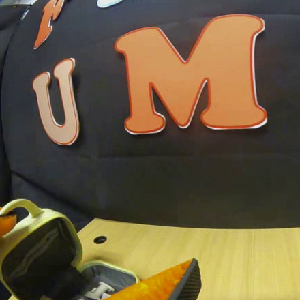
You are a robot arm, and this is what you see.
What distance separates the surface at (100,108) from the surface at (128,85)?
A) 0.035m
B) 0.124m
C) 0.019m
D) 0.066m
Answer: B
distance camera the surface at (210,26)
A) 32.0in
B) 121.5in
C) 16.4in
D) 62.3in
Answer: C
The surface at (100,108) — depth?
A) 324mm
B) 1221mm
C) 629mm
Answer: C
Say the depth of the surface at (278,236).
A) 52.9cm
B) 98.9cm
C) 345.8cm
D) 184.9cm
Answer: A
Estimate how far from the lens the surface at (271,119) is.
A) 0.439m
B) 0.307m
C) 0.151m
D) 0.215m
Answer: A
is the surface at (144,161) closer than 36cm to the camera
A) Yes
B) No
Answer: B
